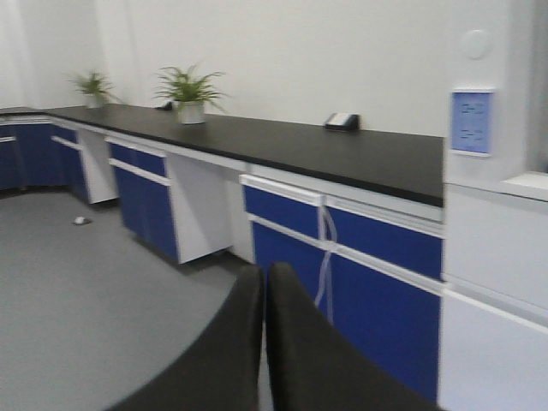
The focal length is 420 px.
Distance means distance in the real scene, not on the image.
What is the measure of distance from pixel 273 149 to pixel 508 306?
95.0cm

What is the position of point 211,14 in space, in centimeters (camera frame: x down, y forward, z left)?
(-103.4, 255.6, 32.5)

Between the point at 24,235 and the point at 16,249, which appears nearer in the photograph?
the point at 16,249

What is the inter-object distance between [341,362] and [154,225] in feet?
7.954

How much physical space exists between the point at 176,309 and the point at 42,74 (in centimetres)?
306.7

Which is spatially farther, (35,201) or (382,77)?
(35,201)

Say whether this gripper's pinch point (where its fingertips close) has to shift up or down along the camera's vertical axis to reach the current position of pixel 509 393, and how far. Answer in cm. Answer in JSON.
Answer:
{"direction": "down", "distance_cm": 37.5}

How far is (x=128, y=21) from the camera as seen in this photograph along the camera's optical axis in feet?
11.665

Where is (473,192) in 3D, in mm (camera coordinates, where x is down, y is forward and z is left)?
(11, 774, -379)

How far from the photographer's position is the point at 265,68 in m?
2.257

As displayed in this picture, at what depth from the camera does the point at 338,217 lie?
1214 mm

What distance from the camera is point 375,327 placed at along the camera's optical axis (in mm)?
1232

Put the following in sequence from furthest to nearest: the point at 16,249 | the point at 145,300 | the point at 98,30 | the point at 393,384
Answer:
the point at 98,30 → the point at 16,249 → the point at 145,300 → the point at 393,384

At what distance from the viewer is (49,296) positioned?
2150 mm

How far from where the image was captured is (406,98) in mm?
1623

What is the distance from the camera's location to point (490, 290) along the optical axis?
806 mm

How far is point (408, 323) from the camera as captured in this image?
1132mm

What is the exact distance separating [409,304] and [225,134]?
1198 mm

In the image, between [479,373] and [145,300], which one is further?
[145,300]

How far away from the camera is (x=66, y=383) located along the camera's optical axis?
1533mm

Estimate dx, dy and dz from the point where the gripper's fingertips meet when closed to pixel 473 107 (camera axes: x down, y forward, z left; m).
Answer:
(-0.164, 0.602, -0.355)

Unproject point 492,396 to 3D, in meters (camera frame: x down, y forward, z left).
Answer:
(0.428, 0.859, -0.462)

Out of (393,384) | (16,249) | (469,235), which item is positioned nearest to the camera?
(393,384)

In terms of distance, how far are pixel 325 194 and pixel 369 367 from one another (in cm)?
116.9

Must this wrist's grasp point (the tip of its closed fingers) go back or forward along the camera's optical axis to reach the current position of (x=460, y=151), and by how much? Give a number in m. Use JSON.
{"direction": "forward", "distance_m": 0.634}

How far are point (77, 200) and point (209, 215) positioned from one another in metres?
1.994

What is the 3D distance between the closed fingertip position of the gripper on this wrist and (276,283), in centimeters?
2.0
